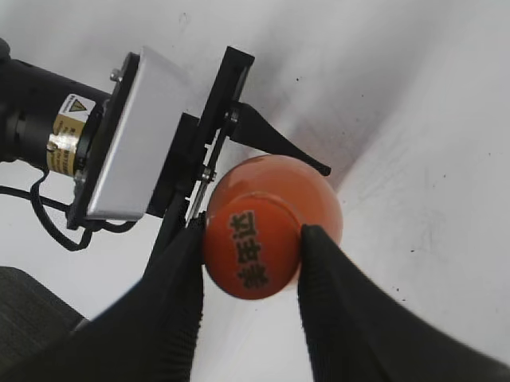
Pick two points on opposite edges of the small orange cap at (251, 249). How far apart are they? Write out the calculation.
True size ~ 3.0 cm
Opposite edges: (251, 193), (251, 298)
Size in the image = 298 - 193 = 105 px
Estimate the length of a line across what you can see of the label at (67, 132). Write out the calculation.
True size ~ 4.5 cm
Opposite edges: (56, 171), (79, 96)
Size in the image = sqrt((79 - 56)**2 + (171 - 96)**2) = 78 px
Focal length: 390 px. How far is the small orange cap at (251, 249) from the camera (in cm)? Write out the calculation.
Depth = focal length * true size / size in the image = 390 * 3.0 / 105 = 11.1 cm
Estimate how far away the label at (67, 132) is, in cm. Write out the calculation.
Depth = focal length * true size / size in the image = 390 * 4.5 / 78 = 22.5 cm
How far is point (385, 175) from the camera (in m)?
0.336
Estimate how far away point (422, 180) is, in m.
0.332
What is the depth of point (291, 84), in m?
0.348
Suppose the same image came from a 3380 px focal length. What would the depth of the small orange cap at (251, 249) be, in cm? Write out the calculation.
Depth = focal length * true size / size in the image = 3380 * 3.0 / 105 = 96.6 cm
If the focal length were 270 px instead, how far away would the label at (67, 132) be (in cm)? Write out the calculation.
Depth = focal length * true size / size in the image = 270 * 4.5 / 78 = 15.6 cm
